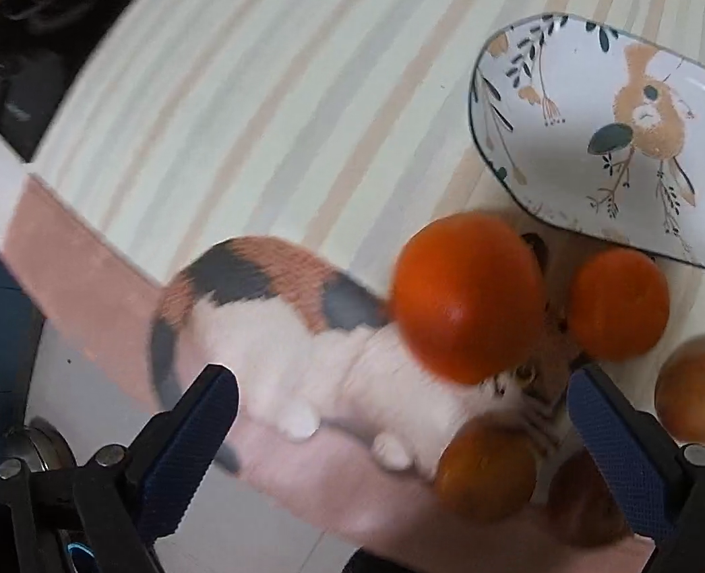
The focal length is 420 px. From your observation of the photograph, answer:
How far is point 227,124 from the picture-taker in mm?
261

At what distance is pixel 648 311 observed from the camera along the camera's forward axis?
16.6 centimetres

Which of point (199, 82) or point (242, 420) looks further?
point (199, 82)

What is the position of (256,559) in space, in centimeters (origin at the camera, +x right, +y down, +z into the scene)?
(-30.4, 80.3, 100.4)

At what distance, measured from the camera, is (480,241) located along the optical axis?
166 millimetres

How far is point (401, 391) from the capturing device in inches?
8.96

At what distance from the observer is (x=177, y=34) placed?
27.8 cm

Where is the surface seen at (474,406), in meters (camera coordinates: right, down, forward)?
(0.067, 0.069, 0.220)

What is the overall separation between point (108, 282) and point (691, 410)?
1.243 feet

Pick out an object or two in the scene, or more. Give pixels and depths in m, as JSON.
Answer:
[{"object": "empty oval plate", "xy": [633, 141], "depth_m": 0.207}, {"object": "printed cat", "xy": [276, 330], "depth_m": 0.243}, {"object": "red apple", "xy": [700, 398], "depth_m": 0.153}]

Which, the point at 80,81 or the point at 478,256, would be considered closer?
the point at 478,256

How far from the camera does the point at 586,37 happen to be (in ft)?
0.660

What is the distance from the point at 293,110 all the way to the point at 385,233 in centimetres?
10.4

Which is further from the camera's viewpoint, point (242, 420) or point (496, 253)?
point (242, 420)

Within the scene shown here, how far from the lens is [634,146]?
0.206 m

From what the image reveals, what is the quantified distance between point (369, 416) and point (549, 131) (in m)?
0.201

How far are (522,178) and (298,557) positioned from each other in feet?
3.817

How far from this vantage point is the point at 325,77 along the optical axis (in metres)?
0.252
